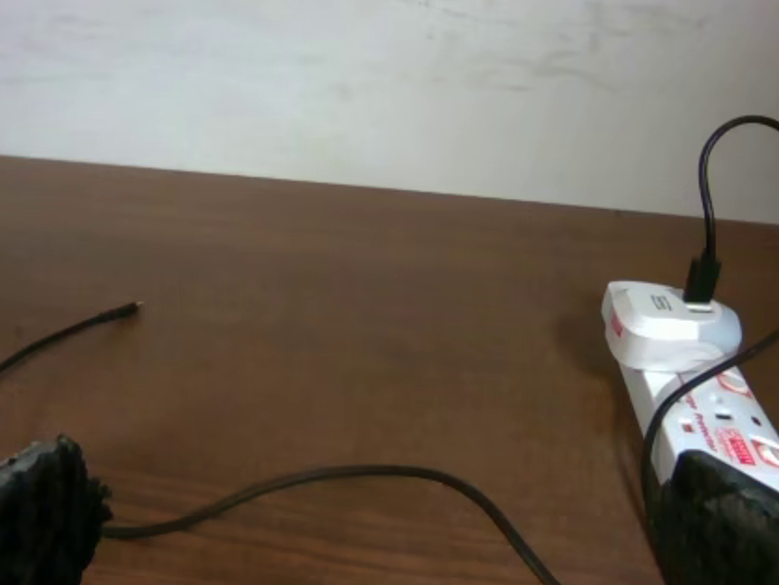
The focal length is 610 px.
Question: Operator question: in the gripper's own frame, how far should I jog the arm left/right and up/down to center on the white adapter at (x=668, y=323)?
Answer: right: 16.1 centimetres; down: 10.8 centimetres

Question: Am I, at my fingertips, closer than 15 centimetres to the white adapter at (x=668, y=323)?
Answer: nope

